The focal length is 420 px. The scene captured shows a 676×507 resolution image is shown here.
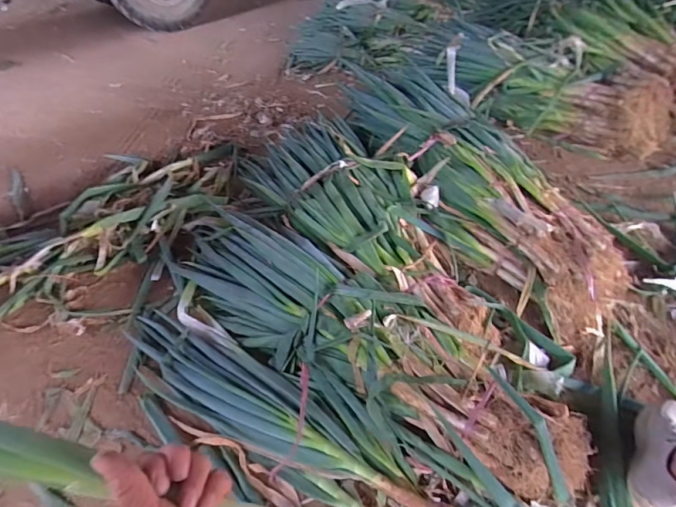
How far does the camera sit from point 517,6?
2.086 m

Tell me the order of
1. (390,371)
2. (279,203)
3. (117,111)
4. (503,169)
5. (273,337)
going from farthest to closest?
(117,111) > (279,203) > (503,169) > (273,337) > (390,371)

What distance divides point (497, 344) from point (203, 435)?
2.306ft

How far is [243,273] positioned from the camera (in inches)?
43.04

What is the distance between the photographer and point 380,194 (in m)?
1.248

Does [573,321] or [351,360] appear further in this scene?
[573,321]

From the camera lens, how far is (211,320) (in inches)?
43.36

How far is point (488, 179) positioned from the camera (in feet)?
3.844

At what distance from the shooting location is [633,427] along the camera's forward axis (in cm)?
85.9

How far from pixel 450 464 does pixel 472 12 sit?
235.7 centimetres

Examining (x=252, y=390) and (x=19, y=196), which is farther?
(x=19, y=196)

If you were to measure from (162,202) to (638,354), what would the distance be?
1.414 m

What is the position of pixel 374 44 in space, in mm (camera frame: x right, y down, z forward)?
(209, -1207, 2429)

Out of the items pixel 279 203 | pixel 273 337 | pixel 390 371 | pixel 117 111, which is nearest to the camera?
pixel 390 371

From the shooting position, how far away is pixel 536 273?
1.059 m

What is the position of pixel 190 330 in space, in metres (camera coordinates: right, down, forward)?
(-0.375, 0.195, 1.068)

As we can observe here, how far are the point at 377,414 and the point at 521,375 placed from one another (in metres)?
0.352

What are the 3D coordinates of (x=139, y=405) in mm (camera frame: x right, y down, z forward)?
(-447, 343, 948)

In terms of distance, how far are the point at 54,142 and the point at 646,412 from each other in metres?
2.475

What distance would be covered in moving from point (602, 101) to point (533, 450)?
1390 millimetres

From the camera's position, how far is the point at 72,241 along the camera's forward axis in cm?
127.9

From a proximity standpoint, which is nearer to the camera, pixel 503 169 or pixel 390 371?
pixel 390 371

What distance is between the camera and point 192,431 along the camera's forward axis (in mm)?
900
